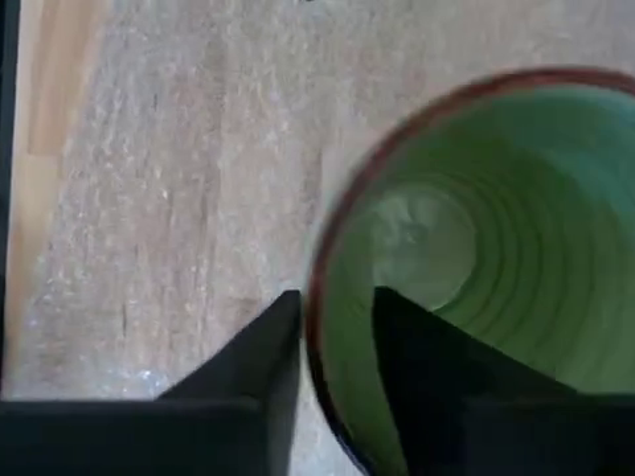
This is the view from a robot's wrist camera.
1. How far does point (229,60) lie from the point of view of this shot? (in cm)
19.0 centimetres
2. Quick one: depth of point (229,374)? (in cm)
6.3 centimetres
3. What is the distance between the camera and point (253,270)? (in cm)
18.8 centimetres
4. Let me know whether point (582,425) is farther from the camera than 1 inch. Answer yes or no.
yes
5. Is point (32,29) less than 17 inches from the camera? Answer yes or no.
yes
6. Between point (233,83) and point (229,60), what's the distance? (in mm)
11 millimetres
